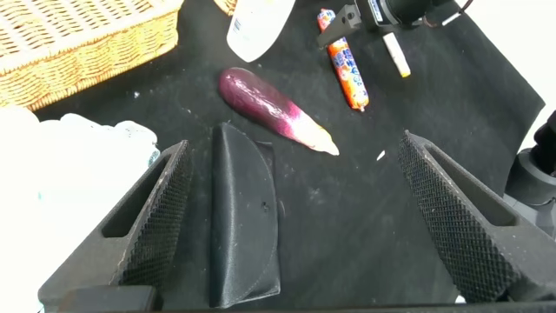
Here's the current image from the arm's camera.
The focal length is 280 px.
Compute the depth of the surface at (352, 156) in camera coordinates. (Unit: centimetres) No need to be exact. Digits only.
38

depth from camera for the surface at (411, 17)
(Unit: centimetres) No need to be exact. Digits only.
33

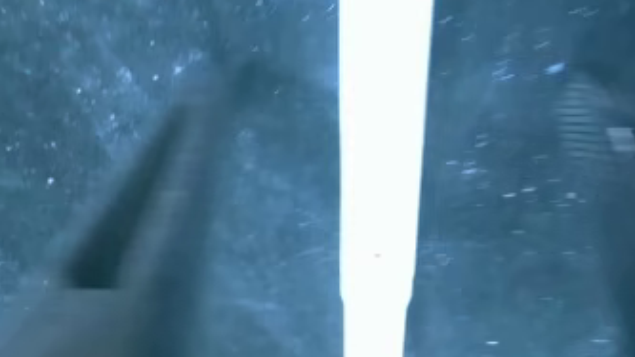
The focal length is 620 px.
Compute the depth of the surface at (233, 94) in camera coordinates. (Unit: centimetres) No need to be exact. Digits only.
13

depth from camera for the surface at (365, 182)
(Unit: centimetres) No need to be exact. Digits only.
13

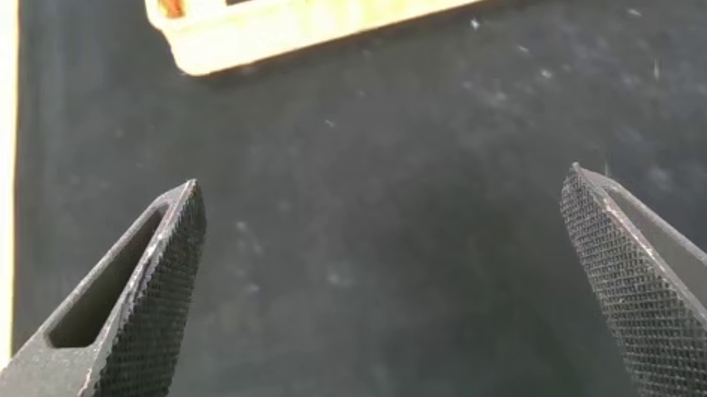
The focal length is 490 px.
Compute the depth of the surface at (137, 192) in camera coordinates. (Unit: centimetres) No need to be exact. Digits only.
45

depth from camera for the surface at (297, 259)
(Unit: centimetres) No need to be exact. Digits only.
41

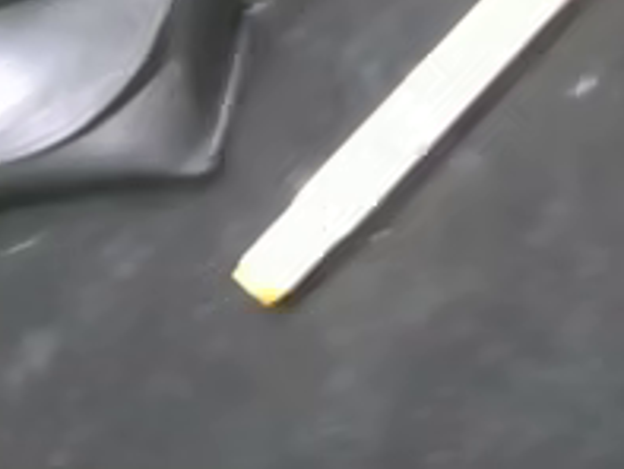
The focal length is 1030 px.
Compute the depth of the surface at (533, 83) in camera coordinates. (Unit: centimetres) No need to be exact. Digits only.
30

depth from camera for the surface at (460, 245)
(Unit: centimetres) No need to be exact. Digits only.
28

